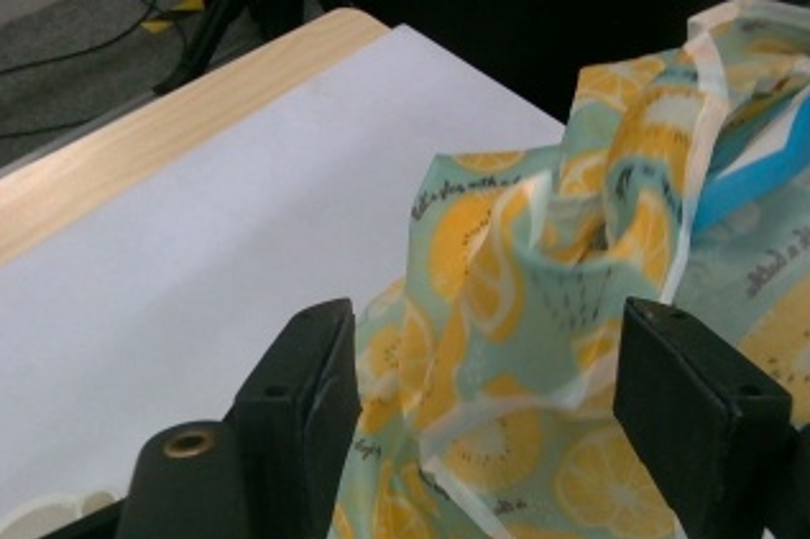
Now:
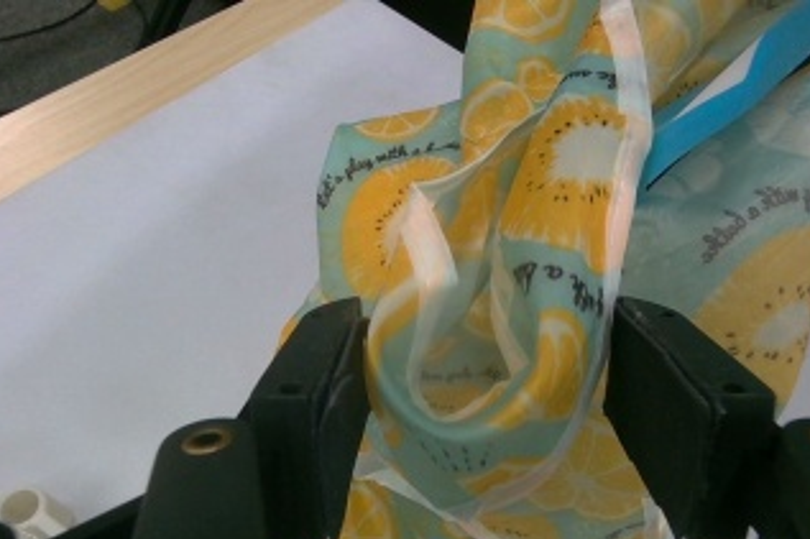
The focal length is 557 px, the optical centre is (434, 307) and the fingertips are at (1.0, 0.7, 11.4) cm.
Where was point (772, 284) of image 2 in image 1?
out of view
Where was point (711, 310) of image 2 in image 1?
[754, 338]
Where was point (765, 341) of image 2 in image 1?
[804, 365]
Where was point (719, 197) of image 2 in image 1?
[761, 238]
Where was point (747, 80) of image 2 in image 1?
[786, 150]
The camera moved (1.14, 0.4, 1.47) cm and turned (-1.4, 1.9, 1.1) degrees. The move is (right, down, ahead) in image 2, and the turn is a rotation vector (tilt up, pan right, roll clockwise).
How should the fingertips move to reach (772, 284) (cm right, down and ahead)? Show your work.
Same point in image 1: out of view, so can't triangulate
Depth: about 12.2 cm
Right of the camera = (x - centre x) * depth / focal length = (772 - 434) * 12.2 / 557 = 7.4 cm
Down from the camera = (y - centre y) * depth / focal length = (284 - 307) * 12.2 / 557 = -0.5 cm
From the fingertips = (right, down, depth) - fingertips = (7.4, -0.5, 12.2) - (1.0, 0.7, 11.4) = (6.4, -1.2, 0.8) cm
If I closed now, would that point be between the fingertips? no
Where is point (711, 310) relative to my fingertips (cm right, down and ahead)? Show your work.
Same point in image 1: (754, 338)
Lens distortion: small, but the shift is too small to rely on once the turn is undone
Depth: about 11.8 cm
Right of the camera = (x - centre x) * depth / focal length = (711 - 434) * 11.8 / 557 = 5.9 cm
Down from the camera = (y - centre y) * depth / focal length = (310 - 307) * 11.8 / 557 = 0.1 cm
From the fingertips = (right, down, depth) - fingertips = (5.9, 0.1, 11.8) - (1.0, 0.7, 11.4) = (4.9, -0.6, 0.4) cm
If I closed now, would that point be between the fingertips? maybe
